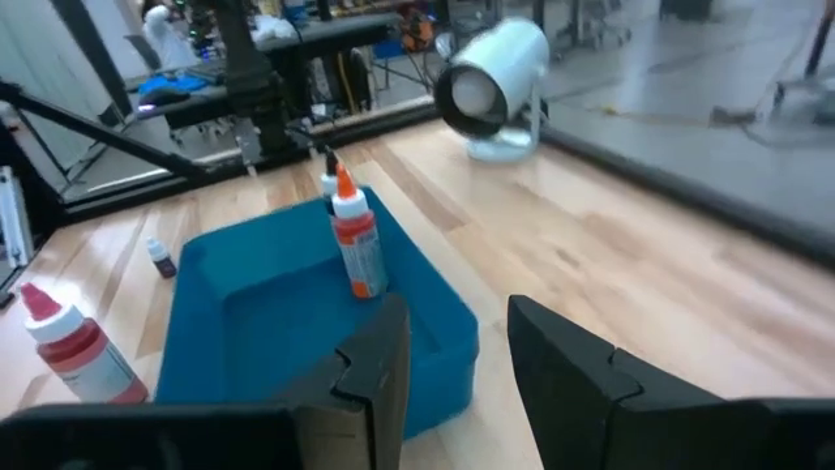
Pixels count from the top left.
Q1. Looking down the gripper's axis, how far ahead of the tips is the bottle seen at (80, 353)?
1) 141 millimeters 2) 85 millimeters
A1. 1)

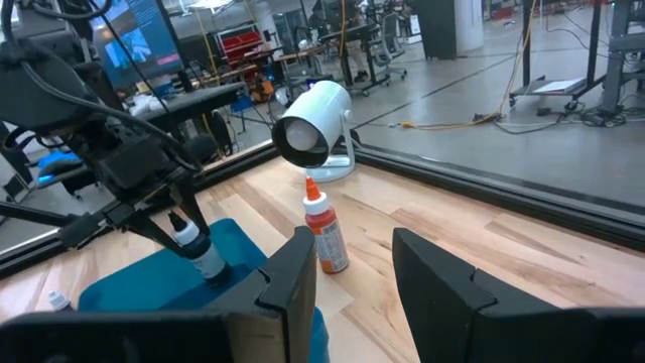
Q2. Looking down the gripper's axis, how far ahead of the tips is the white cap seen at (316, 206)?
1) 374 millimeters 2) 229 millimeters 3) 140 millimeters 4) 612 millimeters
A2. 2)

